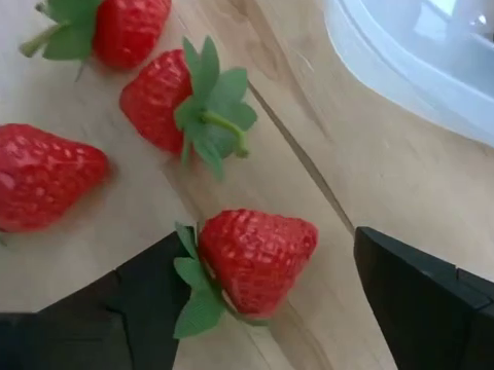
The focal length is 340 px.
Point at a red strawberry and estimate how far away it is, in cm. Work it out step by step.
Location: (257, 246)
Edges: (205, 224), (295, 280)
Size in the image = √((295 − 205)² + (280 − 224)²) = 106 px
True size ≈ 2.9 cm
Depth = focal length × true size / size in the image = 340 × 2.9 / 106 = 9.3 cm
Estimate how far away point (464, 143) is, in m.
0.132
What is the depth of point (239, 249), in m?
0.086
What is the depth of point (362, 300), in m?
0.118
